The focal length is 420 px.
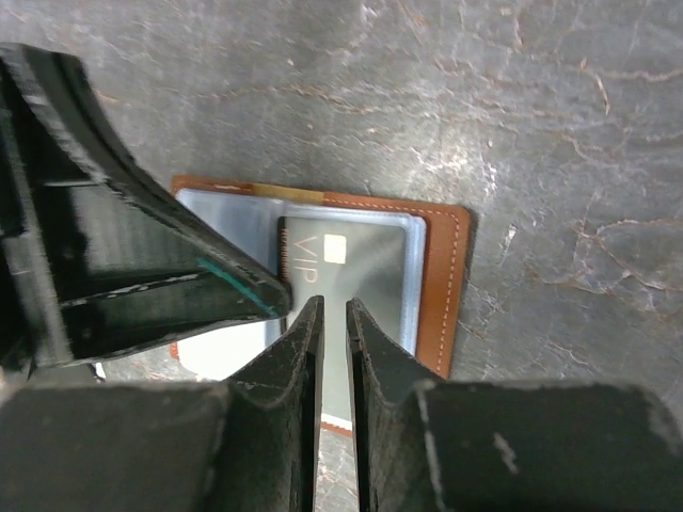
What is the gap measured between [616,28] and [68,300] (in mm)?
186

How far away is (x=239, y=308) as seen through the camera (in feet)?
0.55

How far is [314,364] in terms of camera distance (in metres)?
0.09

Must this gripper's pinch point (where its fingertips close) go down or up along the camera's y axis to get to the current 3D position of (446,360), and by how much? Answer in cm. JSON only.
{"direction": "down", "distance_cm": 2.1}

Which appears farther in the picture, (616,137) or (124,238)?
(124,238)

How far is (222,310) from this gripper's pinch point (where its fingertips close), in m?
0.05

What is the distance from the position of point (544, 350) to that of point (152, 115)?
8.86 inches

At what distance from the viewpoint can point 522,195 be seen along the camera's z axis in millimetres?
137

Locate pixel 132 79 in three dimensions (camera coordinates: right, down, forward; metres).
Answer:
(-0.118, -0.102, 0.236)

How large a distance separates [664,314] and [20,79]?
19.2 cm

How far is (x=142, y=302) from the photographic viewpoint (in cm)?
15.4

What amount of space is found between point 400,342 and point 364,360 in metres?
0.08

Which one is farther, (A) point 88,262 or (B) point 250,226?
(B) point 250,226

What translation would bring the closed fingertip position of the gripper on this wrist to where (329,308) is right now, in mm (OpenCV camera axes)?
(-2, 4, 25)

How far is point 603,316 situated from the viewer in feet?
0.42

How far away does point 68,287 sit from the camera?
0.452ft

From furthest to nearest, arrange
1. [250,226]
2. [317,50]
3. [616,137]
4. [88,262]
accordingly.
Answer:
[250,226] → [317,50] → [88,262] → [616,137]

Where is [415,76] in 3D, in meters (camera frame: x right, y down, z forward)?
(0.027, -0.065, 0.150)

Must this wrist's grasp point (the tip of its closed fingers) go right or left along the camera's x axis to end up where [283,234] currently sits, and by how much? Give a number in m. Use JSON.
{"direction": "left", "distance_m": 0.022}

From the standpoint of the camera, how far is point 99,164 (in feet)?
0.42

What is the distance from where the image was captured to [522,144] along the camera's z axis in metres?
0.14

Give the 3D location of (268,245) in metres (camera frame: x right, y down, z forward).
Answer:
(-0.031, -0.005, 0.184)

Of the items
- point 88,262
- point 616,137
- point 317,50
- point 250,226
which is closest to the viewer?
point 616,137

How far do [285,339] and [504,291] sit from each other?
8.2 centimetres

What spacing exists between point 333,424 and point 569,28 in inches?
6.69

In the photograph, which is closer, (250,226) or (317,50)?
(317,50)

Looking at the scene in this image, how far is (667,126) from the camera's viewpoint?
115mm
